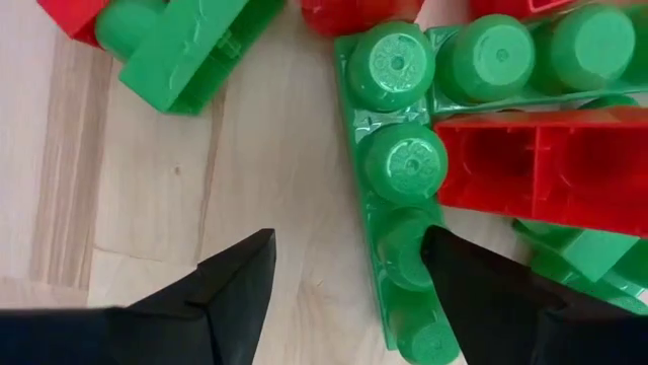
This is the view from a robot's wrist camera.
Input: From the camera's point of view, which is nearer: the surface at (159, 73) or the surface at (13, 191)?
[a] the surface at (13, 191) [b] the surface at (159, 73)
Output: b
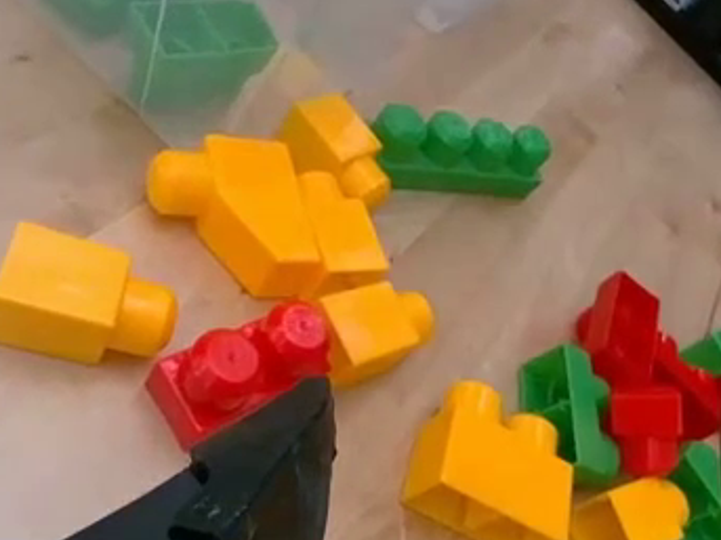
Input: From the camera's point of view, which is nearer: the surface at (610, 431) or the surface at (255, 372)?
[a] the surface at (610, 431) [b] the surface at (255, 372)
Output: b
